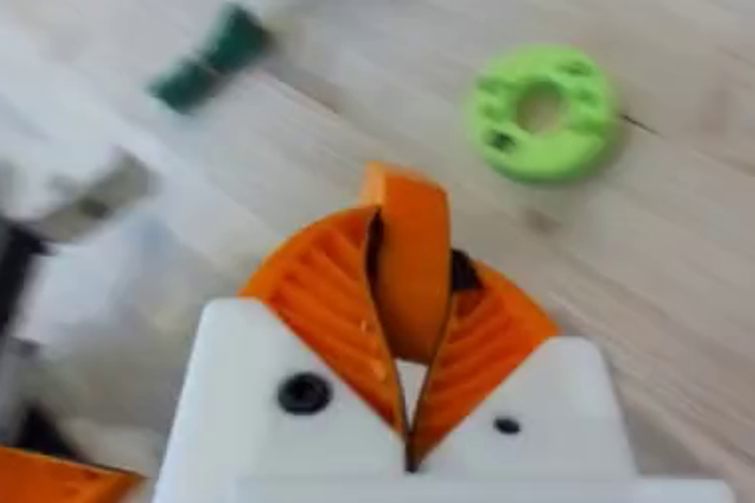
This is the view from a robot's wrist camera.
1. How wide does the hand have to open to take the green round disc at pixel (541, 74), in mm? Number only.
91
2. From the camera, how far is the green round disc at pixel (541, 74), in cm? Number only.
45.0
